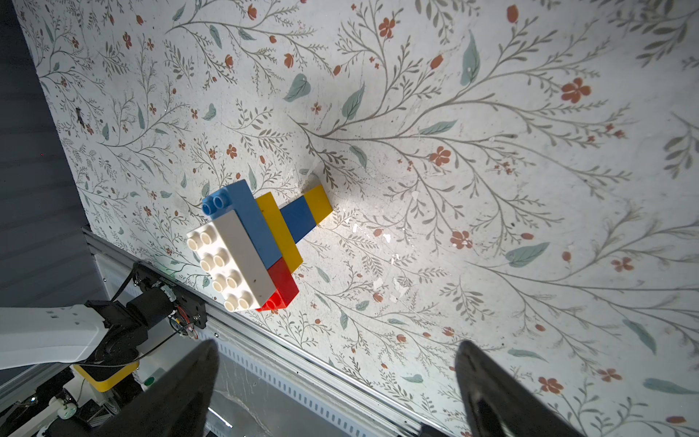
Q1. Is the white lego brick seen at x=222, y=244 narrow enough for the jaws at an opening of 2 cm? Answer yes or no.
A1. no

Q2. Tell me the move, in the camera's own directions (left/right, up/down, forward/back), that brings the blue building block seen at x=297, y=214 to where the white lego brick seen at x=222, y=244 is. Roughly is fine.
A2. left: 4 cm, down: 2 cm, back: 7 cm

